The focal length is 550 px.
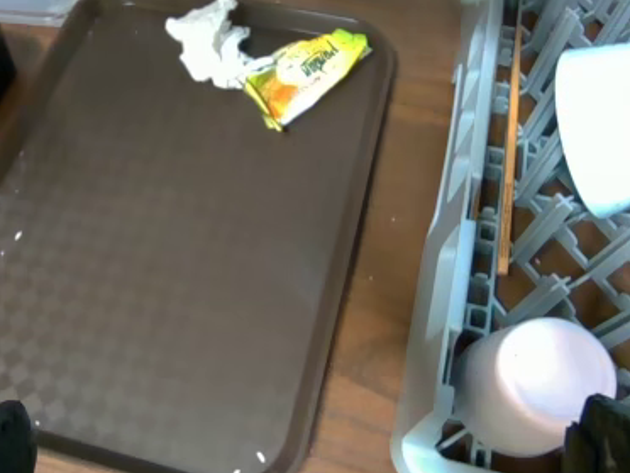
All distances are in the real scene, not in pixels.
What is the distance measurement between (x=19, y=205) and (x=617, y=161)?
41.8 cm

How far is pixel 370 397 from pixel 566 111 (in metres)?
0.217

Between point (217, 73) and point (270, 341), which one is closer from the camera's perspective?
point (270, 341)

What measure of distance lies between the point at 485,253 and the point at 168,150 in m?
0.258

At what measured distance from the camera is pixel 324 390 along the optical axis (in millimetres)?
364

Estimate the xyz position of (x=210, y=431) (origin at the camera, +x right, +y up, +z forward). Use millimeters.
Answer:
(-67, -126, 350)

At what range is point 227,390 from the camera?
1.186ft

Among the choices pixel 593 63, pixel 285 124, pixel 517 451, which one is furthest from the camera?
pixel 285 124

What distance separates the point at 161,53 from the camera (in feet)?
1.607

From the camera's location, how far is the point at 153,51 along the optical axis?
1.611ft

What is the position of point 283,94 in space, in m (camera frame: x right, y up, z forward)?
(-0.026, 0.118, 0.457)

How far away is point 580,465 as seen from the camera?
0.092 metres

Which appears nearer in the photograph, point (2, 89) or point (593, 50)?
point (593, 50)

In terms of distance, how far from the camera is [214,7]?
0.458m

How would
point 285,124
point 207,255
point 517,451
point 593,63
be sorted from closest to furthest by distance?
point 517,451 < point 593,63 < point 207,255 < point 285,124

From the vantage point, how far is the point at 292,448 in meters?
0.345

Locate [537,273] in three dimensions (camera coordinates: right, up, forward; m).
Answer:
(0.155, -0.026, 0.390)

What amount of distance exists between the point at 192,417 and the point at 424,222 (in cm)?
21.7

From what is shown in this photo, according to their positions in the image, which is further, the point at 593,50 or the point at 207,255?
the point at 207,255

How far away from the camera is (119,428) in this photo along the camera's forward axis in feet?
1.146

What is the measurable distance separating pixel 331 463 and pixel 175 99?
0.316m

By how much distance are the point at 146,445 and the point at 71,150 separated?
245mm

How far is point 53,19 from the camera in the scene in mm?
499
